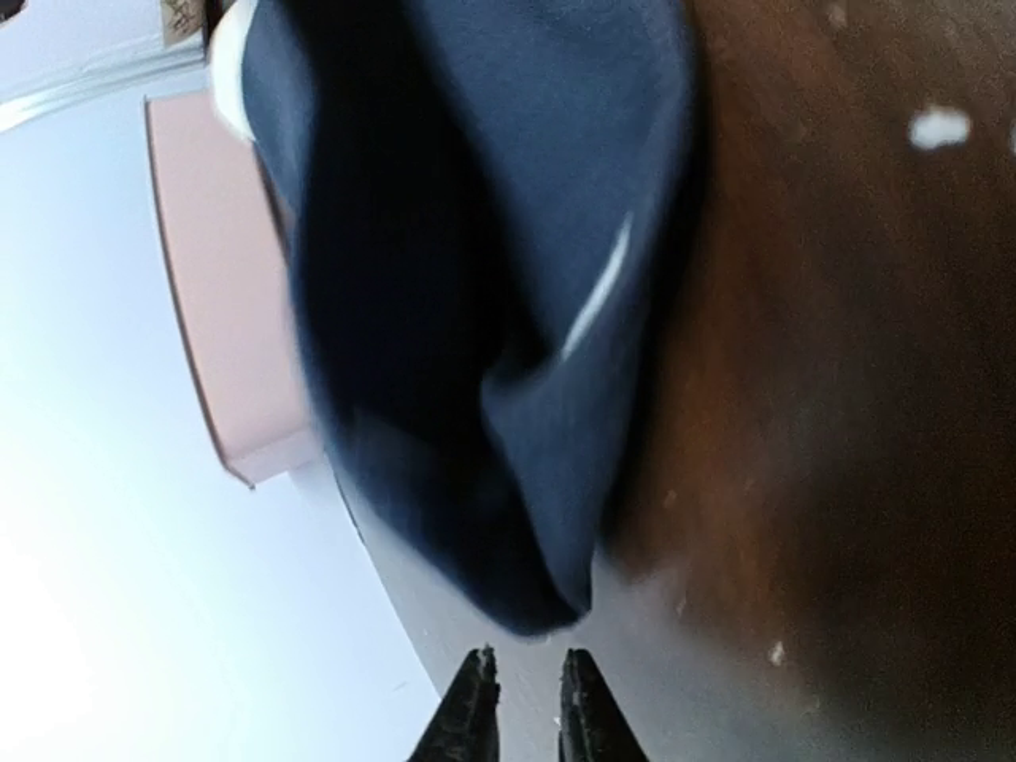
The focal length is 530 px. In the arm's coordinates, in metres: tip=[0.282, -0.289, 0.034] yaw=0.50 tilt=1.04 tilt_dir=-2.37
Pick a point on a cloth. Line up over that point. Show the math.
Cloth: pixel (473, 157)
Spot straight below the gripper: (619, 621)
Error right in the picture: about -0.041 m
Error up in the picture: about 0.082 m
Picture right, in the arm's axes = (cos(yaw), sin(yaw)) = (cos(0.50), sin(0.50)) = (0.878, 0.479)
Picture up, in the arm's axes = (-sin(yaw), cos(yaw)) = (-0.479, 0.878)
Move = error right * picture right + error up * picture up = -0.041 * (0.878, 0.479) + 0.082 * (-0.479, 0.878) = (-0.075, 0.052) m
Target = tip + move = (0.282, -0.289) + (-0.075, 0.052) = (0.207, -0.237) m
Length of the move = sqrt((-0.075)^2 + 0.052^2) = 0.091 m
Lined up already (within 0.02 m)? 0.091 >= 0.02, so no
